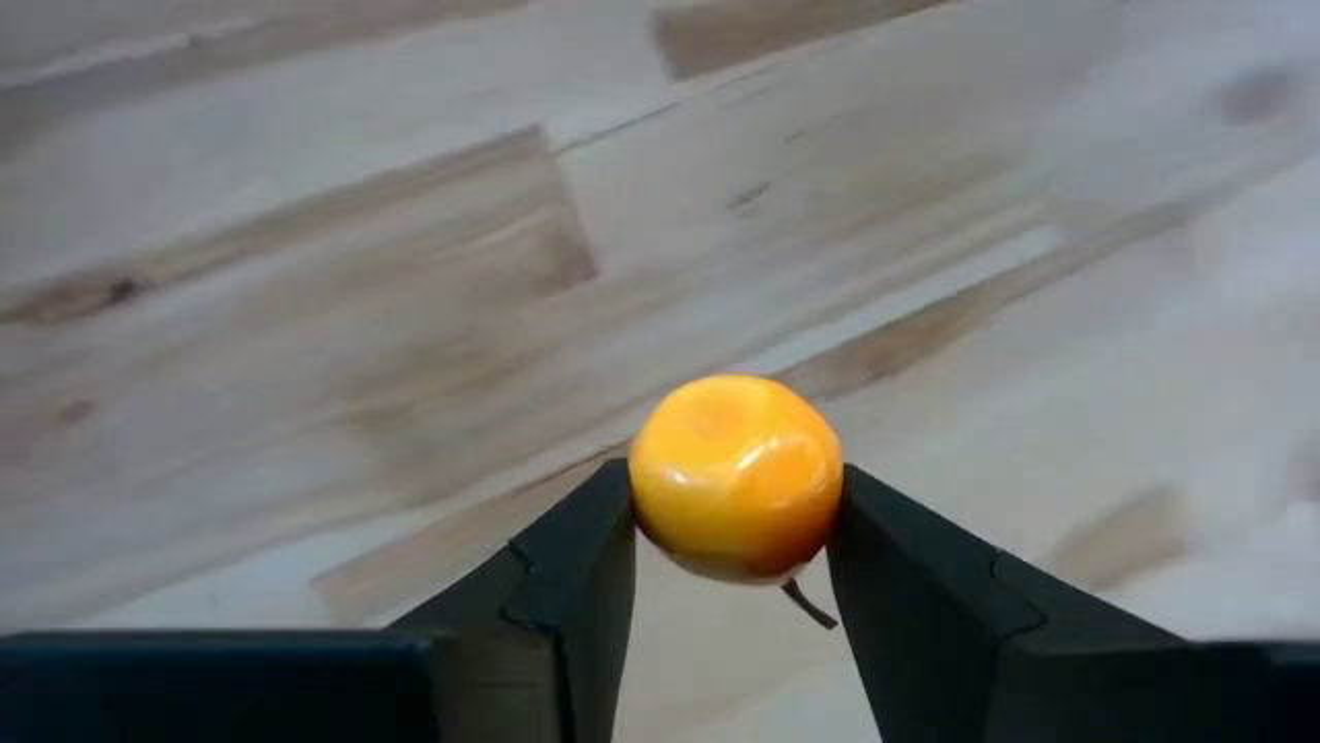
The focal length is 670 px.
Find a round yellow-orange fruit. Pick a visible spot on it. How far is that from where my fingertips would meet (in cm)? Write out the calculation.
Where the fingertips would meet: at (726, 493), depth ≈ 11.0 cm
Round yellow-orange fruit: at (735, 457), depth ≈ 9.1 cm
Forward = object depth − fingertip depth = 9.1 − 11.0 = -1.9 cm
Right of the fingertips ≈ 0.0 cm
Down from the fingertips ≈ -0.8 cm
Total distance = √(forward² + right² + down²) = √((-1.9)² + 0.0² + (-0.8)²) = 2.1 cm
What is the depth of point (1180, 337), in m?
0.243
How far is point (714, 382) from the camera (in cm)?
10.2
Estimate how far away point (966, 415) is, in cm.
21.9
